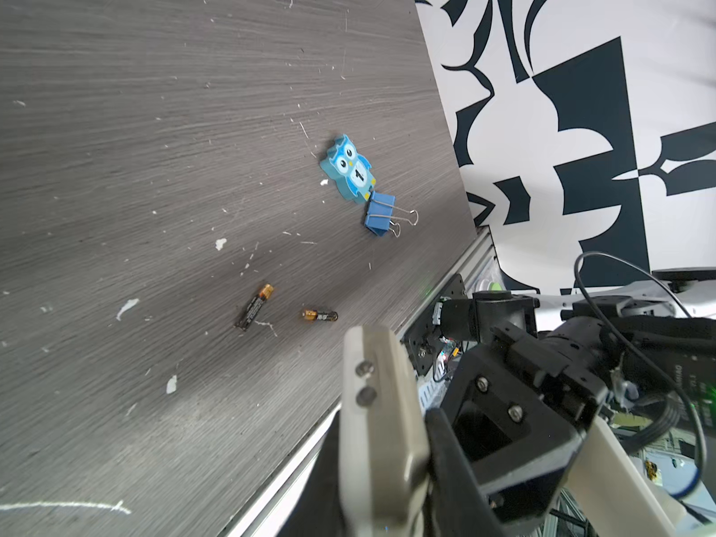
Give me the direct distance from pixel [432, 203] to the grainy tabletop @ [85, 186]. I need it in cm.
44.6 centimeters
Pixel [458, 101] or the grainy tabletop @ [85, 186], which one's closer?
the grainy tabletop @ [85, 186]
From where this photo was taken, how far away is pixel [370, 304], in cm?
39.2 centimeters
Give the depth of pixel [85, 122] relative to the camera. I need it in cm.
21.4 centimeters
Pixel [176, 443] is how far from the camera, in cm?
23.8 centimeters
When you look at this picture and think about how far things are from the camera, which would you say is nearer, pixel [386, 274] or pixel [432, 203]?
pixel [386, 274]
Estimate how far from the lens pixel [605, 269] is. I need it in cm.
57.3 centimeters
